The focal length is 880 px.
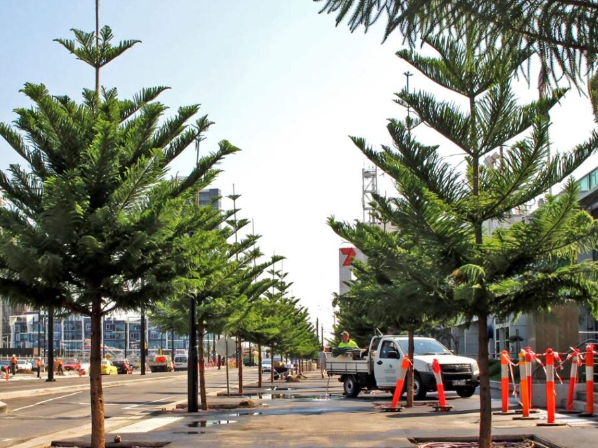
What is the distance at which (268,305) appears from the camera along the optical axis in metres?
35.2

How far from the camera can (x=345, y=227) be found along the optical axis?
11359 mm

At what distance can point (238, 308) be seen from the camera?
73.3 feet

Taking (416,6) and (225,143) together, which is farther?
(225,143)

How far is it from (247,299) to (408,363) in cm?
782

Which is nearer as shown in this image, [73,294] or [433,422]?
[73,294]

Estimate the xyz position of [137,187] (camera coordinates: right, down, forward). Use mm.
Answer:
(-1935, -437, 10549)

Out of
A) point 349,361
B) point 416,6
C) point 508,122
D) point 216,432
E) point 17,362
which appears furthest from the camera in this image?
point 17,362

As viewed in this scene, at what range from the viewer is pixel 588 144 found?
7954 mm

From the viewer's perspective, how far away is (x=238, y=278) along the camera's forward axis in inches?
908

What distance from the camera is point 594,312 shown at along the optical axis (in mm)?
10839

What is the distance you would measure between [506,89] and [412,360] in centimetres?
1159

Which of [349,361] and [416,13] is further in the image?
[349,361]

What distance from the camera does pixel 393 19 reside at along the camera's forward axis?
3.58 metres

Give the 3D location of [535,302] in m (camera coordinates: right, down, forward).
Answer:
(2.77, 0.92, 10.38)

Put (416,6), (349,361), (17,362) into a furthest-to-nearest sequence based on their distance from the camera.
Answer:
1. (17,362)
2. (349,361)
3. (416,6)

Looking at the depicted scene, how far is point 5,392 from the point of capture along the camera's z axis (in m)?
32.3

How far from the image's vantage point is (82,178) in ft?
34.5

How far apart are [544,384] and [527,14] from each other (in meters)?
16.1

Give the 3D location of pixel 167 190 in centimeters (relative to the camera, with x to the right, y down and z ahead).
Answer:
(-160, -41, 1070)

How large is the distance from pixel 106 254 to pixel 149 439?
3516 millimetres

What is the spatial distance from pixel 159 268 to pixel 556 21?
7.88 meters

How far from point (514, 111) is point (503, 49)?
6.58 metres
